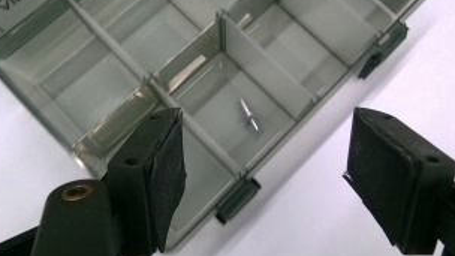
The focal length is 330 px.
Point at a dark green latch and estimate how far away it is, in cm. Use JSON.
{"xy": [238, 201], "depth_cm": 15.2}
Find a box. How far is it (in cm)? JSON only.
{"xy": [117, 27], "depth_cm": 19.9}
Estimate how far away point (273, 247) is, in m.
0.179
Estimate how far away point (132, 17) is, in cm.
20.1
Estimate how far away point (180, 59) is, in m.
0.159
